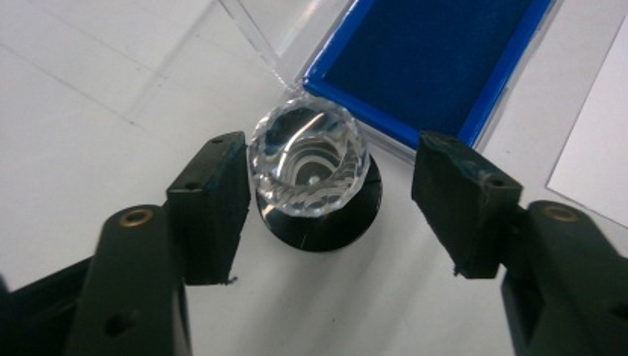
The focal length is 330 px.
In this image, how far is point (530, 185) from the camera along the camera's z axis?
0.152m

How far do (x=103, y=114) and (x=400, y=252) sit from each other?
16.7cm

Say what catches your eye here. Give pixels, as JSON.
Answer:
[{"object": "stamp", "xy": [309, 158]}]

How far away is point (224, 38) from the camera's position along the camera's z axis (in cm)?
18.0

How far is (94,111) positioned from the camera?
17.5 centimetres

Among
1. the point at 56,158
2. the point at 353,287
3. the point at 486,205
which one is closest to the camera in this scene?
the point at 486,205

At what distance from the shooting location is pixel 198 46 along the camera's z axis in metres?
0.180

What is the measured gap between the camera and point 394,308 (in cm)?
14.3

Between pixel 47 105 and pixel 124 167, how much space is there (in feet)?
0.198

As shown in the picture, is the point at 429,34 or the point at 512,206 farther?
the point at 429,34

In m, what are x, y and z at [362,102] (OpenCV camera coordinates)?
(0.022, -0.035, 0.151)

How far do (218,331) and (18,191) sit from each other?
125 mm

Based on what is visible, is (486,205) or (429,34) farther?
(429,34)

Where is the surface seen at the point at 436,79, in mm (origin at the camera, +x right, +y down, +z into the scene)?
(57, -46, 151)

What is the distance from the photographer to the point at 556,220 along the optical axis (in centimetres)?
6.9

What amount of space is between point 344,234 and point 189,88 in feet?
0.365

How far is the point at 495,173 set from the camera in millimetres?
78

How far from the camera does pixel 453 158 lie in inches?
3.42
